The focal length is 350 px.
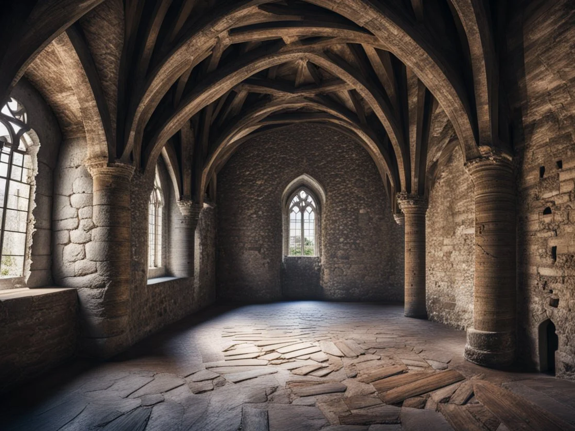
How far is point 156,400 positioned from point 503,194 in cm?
556

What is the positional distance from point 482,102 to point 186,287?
307 inches

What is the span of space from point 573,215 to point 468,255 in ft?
10.2

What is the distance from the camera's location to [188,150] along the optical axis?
970 centimetres

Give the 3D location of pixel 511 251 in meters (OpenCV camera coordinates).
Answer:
(3.43, 0.55, 5.45)

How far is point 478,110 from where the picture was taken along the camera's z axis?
5.48m

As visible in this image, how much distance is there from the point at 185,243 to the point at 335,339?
499 cm

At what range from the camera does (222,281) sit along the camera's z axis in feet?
40.6

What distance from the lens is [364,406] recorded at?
3.85m

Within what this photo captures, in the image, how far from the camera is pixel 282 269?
12.8 metres

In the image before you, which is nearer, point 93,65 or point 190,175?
point 93,65

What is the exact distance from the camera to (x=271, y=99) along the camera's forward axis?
10.1m

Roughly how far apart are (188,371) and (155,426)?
1.58m

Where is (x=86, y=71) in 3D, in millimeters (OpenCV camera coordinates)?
(-2873, -2061, 5035)

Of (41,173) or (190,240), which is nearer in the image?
(41,173)

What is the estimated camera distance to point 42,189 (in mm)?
5675

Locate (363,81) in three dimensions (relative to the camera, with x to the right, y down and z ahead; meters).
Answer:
(1.70, -3.03, 7.99)

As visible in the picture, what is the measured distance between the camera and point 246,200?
41.3ft

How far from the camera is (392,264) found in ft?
40.7

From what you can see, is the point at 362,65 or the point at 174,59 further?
the point at 362,65

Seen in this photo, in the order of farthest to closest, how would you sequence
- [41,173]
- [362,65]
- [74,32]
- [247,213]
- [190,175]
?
[247,213], [190,175], [362,65], [41,173], [74,32]

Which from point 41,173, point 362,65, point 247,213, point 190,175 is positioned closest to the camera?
point 41,173

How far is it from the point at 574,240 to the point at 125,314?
6.65 metres
